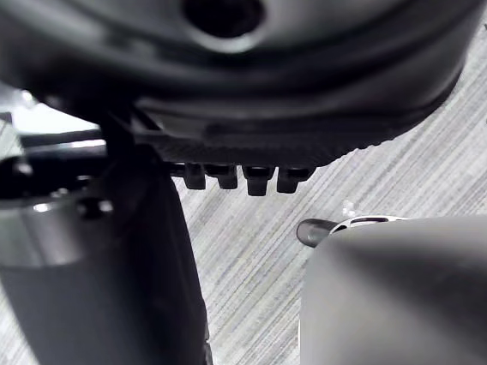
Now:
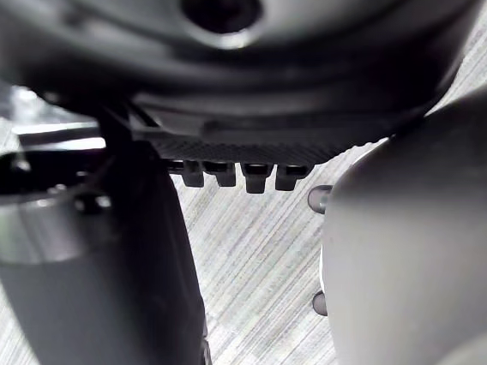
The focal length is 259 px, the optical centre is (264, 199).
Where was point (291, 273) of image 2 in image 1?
[280, 305]
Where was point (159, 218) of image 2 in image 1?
on the gripper
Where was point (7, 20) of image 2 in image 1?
on the gripper
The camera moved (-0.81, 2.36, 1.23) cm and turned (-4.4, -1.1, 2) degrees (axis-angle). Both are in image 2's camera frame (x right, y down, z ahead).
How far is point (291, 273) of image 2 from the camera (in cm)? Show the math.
In image 1: (280, 305)
Lens distortion: small
Without the rotation = (280, 305) rotated by (4.4, 1.1, -2) degrees = (288, 282)
Shift in y = 282 - 273 = 9 px, too small to triangulate
Estimated depth ≈ 57.2 cm
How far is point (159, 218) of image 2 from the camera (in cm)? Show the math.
In image 1: it moves with the camera, so can't triangulate
Estimated depth ≈ 6.3 cm
